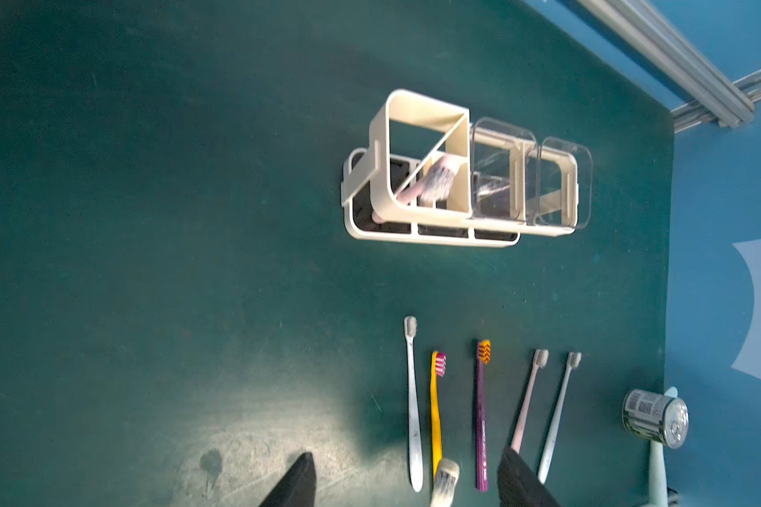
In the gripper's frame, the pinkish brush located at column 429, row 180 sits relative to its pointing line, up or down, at 53mm up.
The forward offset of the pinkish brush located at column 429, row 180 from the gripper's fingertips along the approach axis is 169mm.
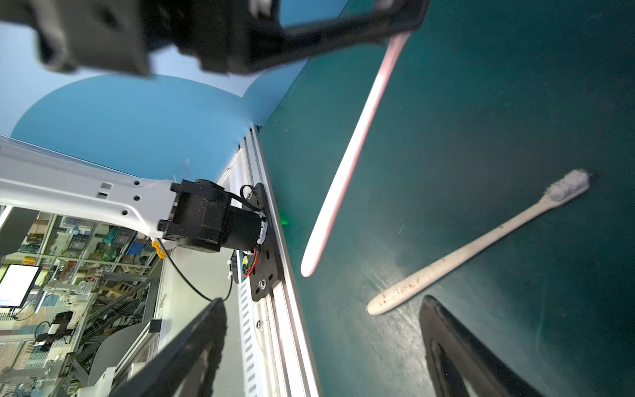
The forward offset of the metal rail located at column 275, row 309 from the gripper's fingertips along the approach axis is 145mm.
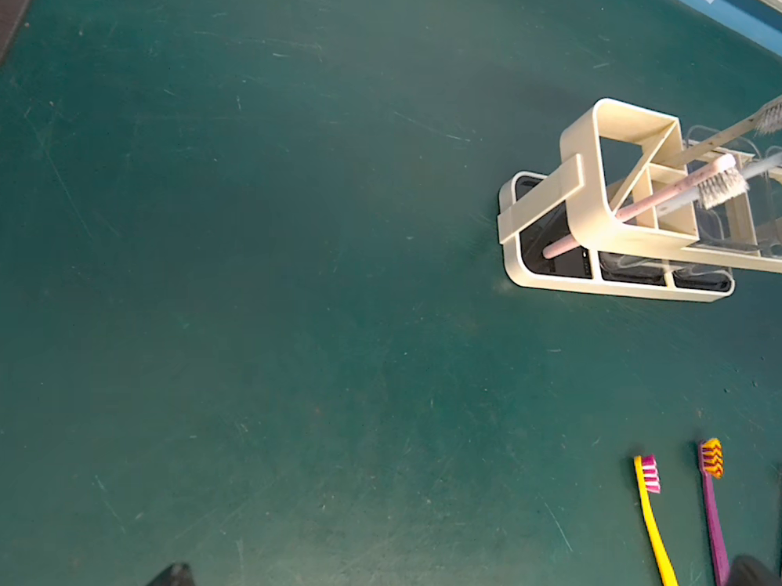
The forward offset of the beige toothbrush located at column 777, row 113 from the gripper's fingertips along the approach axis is 207mm.
